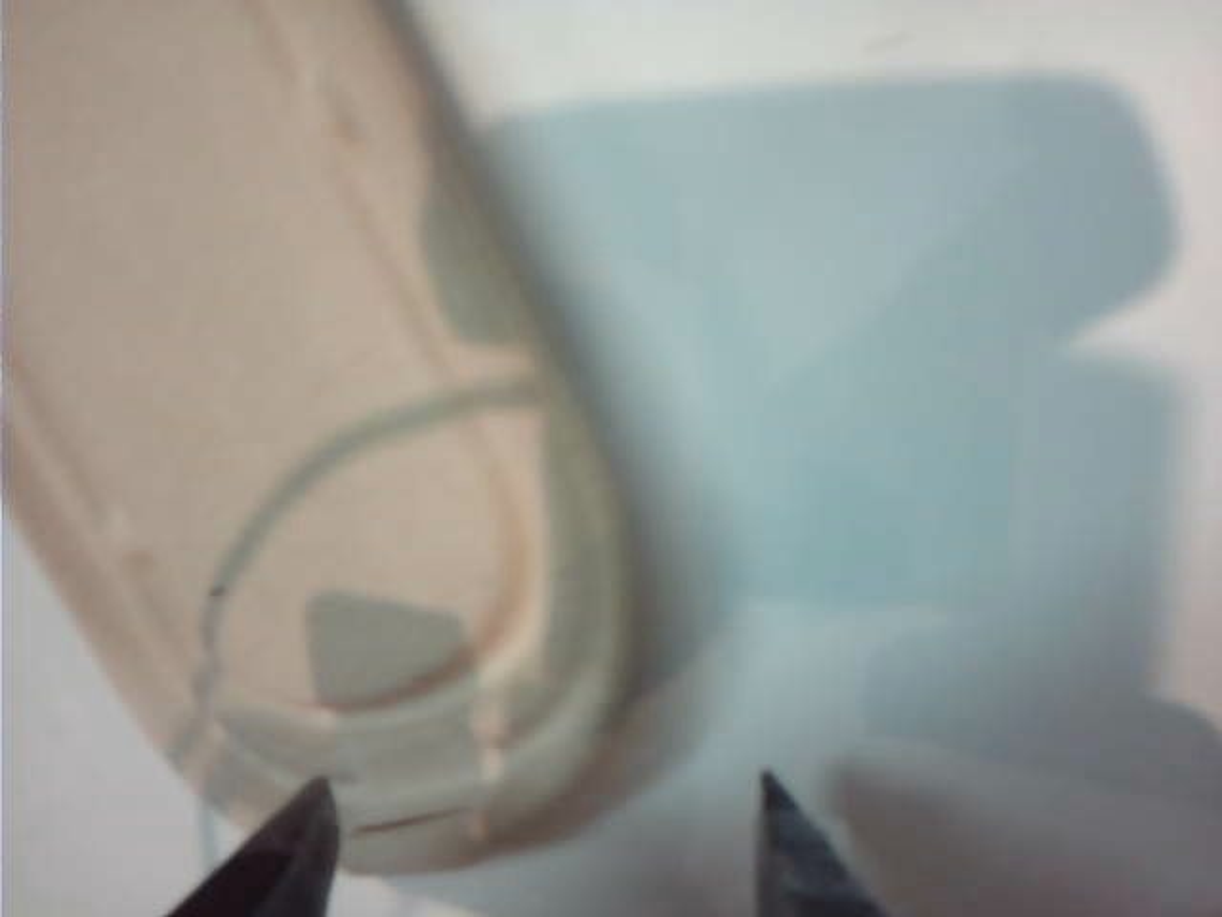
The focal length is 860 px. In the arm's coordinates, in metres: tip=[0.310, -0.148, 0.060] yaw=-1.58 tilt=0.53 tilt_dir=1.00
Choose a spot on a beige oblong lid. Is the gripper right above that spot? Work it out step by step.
Beige oblong lid: at (312, 495)
Going straight down, the gripper lands at: (664, 683)
Offset right in the image ≈ -0.062 m
Offset up in the image ≈ 0.019 m
Image right, in the arm's axes = (cos(yaw), sin(yaw)) = (cos(-1.58), sin(-1.58)) = (-0.009, -1.000)
Image up, in the arm's axes = (-sin(yaw), cos(yaw)) = (1.000, -0.009)
Move = offset right × image right + offset up × image up = -0.062 × (-0.009, -1.000) + 0.019 × (1.000, -0.009) = (0.020, 0.062) m
Target = tip + move = (0.310, -0.148) + (0.020, 0.062) = (0.330, -0.086) m
Distance to move = √(0.020² + 0.062²) = 0.065 m
Lined up (within 0.02 m)? 0.065 ≥ 0.02, so no
